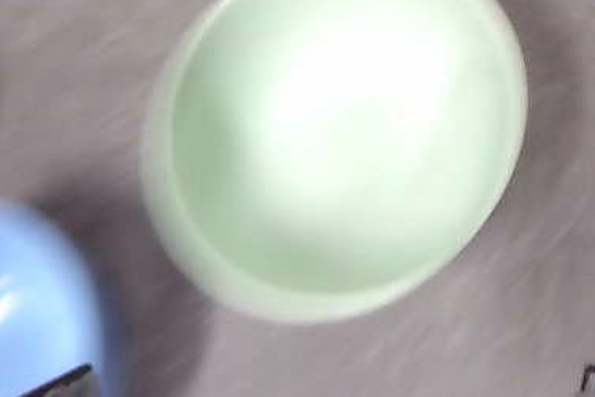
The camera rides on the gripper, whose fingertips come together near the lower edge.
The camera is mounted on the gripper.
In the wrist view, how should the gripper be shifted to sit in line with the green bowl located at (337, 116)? Left: 0.1cm / up: 1.3cm.
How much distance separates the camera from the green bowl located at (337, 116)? 30.5cm.
